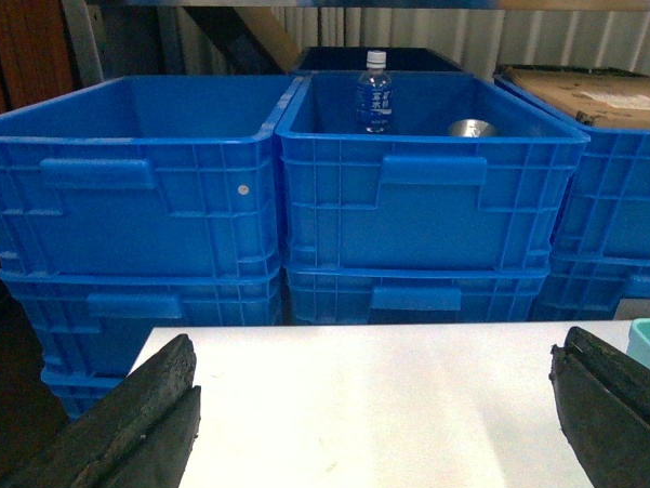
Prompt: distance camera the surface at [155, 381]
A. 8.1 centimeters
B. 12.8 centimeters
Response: A

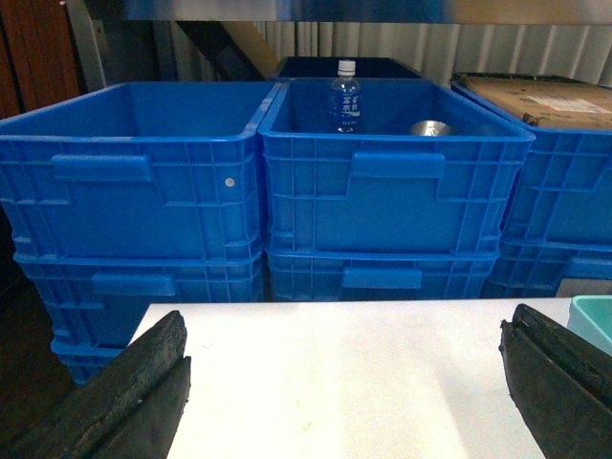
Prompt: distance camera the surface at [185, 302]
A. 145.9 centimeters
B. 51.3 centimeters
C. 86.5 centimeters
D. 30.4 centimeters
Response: B

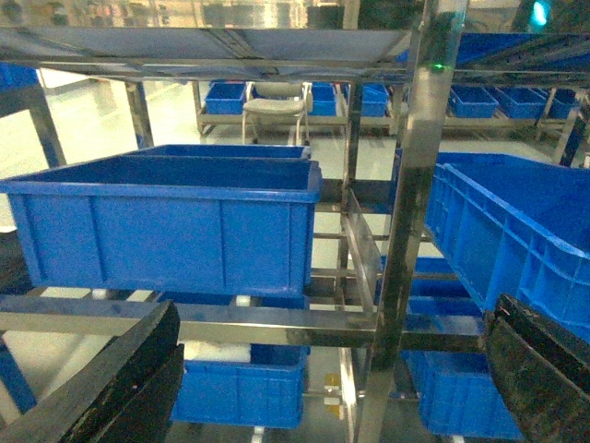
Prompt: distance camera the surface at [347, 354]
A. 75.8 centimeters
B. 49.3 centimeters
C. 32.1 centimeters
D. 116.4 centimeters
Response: D

